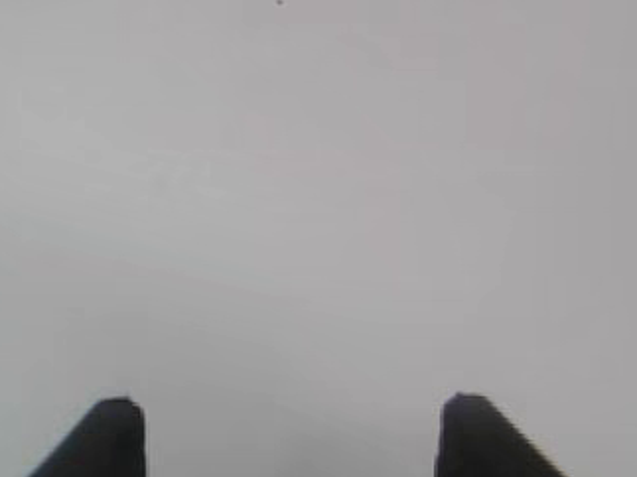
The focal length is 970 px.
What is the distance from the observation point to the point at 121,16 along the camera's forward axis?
37.3 cm

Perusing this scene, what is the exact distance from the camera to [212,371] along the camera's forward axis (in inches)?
14.92

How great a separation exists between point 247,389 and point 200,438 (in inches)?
1.03

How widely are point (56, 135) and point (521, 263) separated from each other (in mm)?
192

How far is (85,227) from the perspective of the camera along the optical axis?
371mm

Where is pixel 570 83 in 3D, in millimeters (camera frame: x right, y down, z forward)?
(103, -63, 400)

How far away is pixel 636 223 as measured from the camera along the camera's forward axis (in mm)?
404

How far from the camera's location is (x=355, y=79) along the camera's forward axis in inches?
15.23

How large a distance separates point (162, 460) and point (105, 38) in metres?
0.17

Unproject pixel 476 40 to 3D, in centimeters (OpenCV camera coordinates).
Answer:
(6.4, -8.0, 39.4)

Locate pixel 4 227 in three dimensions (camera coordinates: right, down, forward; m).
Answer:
(-0.120, -0.004, 0.366)

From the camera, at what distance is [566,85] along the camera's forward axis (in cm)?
40.0

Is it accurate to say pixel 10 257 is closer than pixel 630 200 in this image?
Yes

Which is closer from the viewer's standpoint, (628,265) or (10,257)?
(10,257)

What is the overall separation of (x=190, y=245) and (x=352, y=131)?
7.9cm

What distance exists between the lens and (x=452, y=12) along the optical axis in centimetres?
39.2

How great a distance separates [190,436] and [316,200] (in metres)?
0.10

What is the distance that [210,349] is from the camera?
37.9cm

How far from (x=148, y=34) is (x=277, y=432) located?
164mm

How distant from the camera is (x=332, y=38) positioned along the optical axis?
1.264 feet
